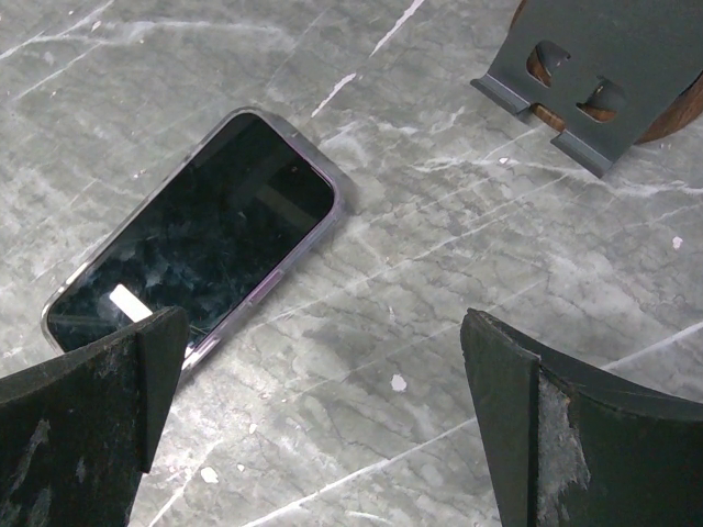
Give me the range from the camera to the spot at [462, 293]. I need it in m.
That's 0.210 m.
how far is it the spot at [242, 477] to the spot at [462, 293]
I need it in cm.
Somewhere around 12.7 cm.
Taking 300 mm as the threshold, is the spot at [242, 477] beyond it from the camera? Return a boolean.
false
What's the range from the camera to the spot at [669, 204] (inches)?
I'd say 8.0 in.
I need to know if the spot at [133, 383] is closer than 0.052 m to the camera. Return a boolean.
false
